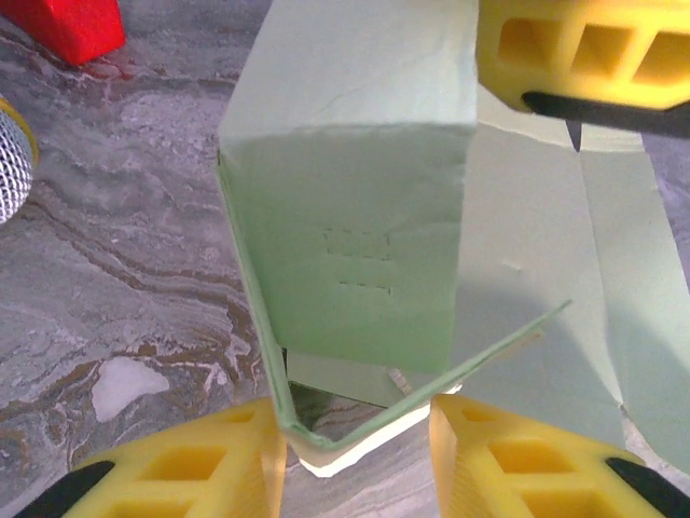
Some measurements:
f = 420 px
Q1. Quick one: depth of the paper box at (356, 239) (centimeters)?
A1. 6.7 centimeters

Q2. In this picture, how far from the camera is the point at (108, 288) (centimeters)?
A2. 14.6 centimeters

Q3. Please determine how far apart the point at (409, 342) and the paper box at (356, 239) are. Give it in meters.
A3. 0.024 meters

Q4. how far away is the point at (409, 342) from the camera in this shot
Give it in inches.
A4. 3.1 inches

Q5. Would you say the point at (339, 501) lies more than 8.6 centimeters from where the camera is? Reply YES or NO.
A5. YES

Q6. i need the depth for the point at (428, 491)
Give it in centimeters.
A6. 13.9 centimeters

